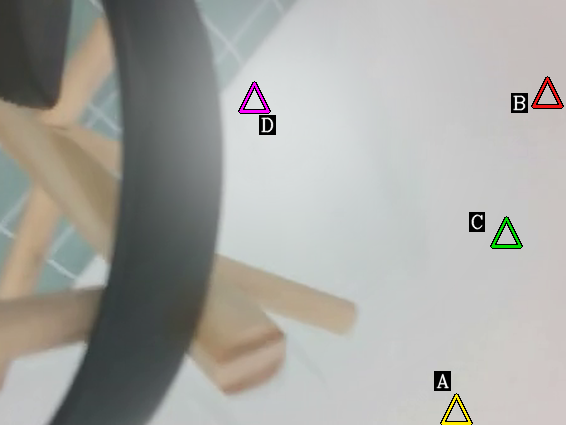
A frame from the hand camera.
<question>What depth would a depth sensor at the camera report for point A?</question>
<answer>Point A sits about 14.4 inches away.</answer>
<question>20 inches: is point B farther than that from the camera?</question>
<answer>No</answer>
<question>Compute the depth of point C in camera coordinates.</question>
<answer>That's 15.5 inches.</answer>
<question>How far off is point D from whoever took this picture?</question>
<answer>Depth: 20.9 inches.</answer>
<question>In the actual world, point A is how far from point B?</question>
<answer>Approximately 7.1 inches.</answer>
